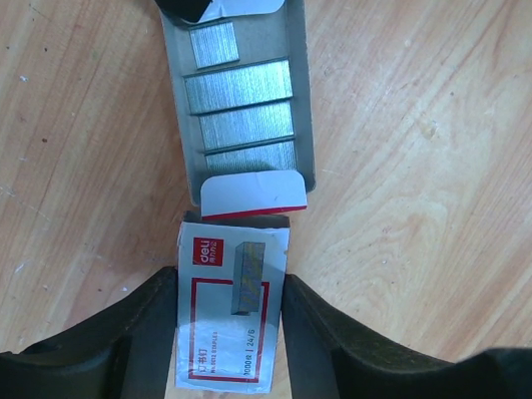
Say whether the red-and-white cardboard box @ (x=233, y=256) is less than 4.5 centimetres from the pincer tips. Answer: Yep.
